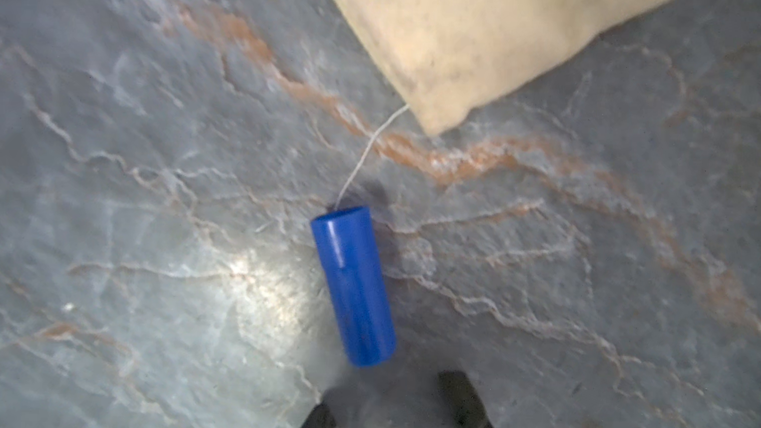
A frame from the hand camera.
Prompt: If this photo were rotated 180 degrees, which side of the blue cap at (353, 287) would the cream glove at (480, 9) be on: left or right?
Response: Left.

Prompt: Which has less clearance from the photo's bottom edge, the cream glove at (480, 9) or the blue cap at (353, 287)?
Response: The blue cap.

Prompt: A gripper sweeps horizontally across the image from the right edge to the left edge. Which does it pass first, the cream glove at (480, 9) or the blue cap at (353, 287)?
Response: The cream glove.

